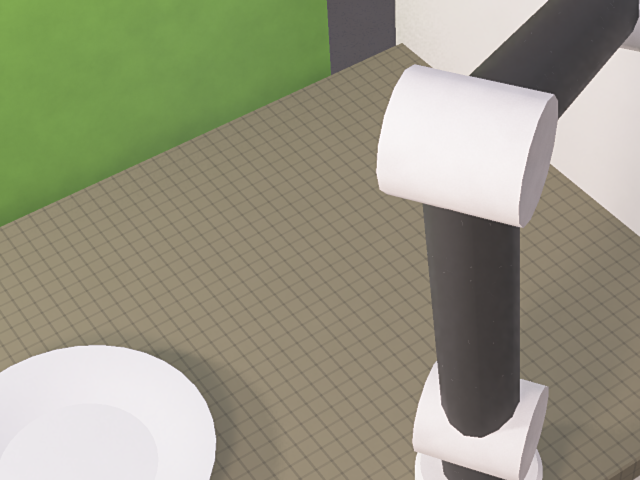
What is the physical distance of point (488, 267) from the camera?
84.9cm

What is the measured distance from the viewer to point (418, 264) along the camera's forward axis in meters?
1.314

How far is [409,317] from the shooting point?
1267 mm

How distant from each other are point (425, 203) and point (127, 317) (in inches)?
21.30

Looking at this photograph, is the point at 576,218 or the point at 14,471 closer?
the point at 14,471

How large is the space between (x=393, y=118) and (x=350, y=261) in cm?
55.5

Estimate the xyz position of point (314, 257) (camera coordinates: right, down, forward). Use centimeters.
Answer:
(-0.5, 1.7, 132.7)

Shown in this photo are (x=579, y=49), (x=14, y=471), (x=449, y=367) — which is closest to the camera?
(x=579, y=49)

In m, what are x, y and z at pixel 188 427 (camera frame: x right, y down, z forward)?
(-0.112, 0.159, 1.171)

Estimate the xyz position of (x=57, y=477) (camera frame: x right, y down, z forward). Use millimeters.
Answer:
(-220, 199, 1155)

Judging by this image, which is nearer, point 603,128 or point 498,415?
point 498,415

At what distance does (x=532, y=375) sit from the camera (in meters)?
1.211

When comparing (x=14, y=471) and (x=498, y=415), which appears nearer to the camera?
(x=498, y=415)

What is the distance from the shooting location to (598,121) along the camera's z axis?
1.300 metres

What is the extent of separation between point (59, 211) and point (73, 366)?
8.79 inches

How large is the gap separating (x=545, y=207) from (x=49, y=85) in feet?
1.895

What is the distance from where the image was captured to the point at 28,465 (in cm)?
116.6

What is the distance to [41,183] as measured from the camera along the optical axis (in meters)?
1.629

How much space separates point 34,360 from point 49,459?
0.099 m

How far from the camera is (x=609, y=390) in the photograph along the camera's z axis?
1.195 metres

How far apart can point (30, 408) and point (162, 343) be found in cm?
13.3

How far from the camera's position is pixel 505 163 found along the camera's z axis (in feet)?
2.473

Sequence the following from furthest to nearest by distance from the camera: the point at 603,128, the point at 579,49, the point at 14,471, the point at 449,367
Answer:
the point at 603,128, the point at 14,471, the point at 449,367, the point at 579,49
